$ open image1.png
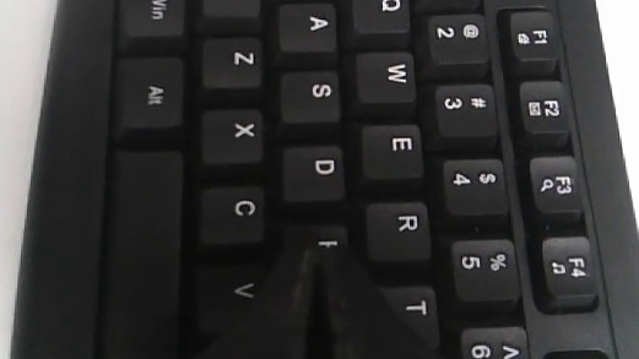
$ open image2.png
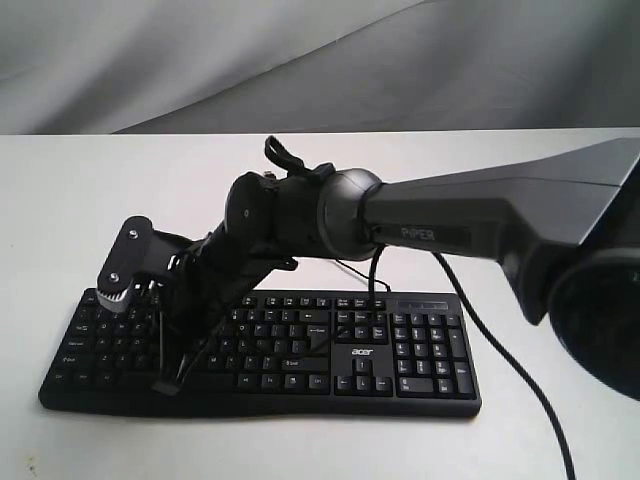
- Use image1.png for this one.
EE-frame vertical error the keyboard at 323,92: Up: 0.036m.
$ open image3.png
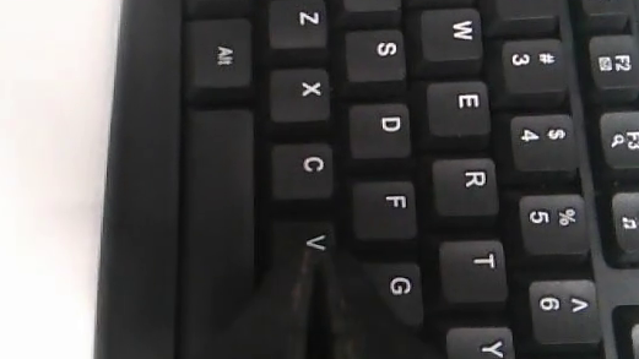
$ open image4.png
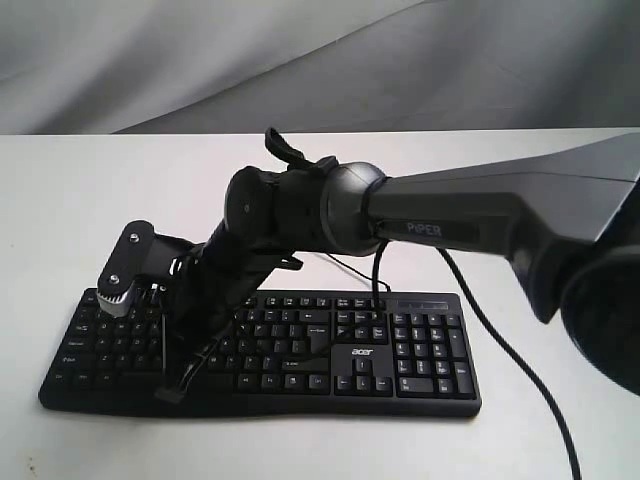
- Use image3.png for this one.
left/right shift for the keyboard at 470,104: Right: 0.038m.
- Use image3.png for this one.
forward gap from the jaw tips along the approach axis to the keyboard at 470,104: 0.041m.
